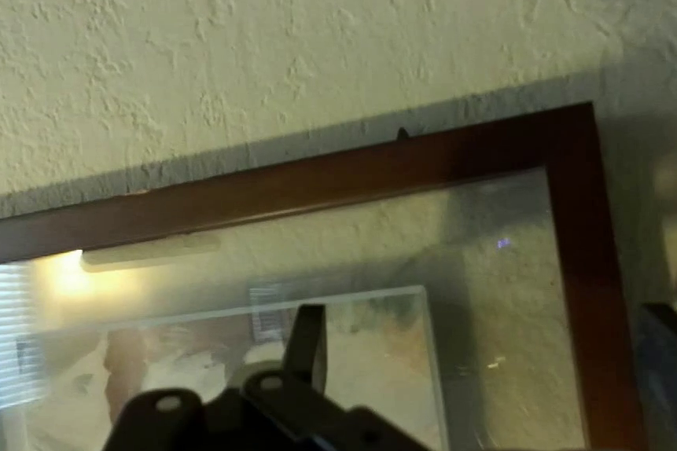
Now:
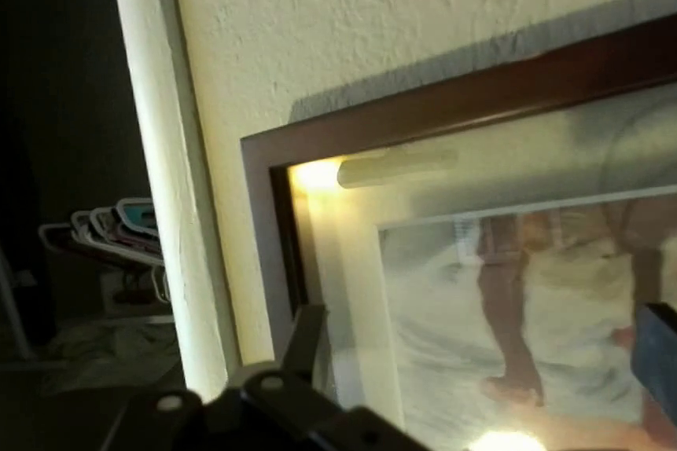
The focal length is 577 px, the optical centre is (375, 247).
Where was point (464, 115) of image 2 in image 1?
[98, 236]
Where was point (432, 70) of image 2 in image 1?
[92, 185]
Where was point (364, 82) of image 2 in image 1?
[29, 189]
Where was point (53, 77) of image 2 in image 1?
out of view
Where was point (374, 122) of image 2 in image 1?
[16, 235]
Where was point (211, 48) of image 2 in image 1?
out of view
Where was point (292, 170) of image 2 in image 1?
out of view
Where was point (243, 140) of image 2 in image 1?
out of view
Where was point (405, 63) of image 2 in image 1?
[68, 176]
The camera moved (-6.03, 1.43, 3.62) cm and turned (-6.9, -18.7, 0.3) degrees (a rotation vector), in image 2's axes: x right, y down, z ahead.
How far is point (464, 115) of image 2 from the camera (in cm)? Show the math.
Same point in image 1: (98, 236)
Lens distortion: small
With the camera's turn undone = (98, 236) rotated by (6.9, 18.7, -0.3) degrees = (303, 171)
Parallax in x = 303 - 464 = -161 px
Pixels from centre = 303 - 375 = -72 px
Depth = (focal length × move right - pixels from centre × move ahead) / parallax = (577 × (-6.03) - (-72) × 3.62) / (-161) = (-3479.31 - (-260.64)) / (-161) = -3218.67 / (-161) = 20.0 cm
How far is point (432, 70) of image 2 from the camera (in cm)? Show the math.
Same point in image 1: (92, 185)
Lens distortion: small
With the camera's turn undone = (92, 185) rotated by (6.9, 18.7, -0.3) degrees = (296, 123)
Parallax in x = 296 - 432 = -136 px
Pixels from centre = 296 - 375 = -79 px
Depth = (focal length × move right - pixels from centre × move ahead) / parallax = (577 × (-6.03) - (-79) × 3.62) / (-136) = (-3479.31 - (-285.98)) / (-136) = -3193.33 / (-136) = 23.5 cm
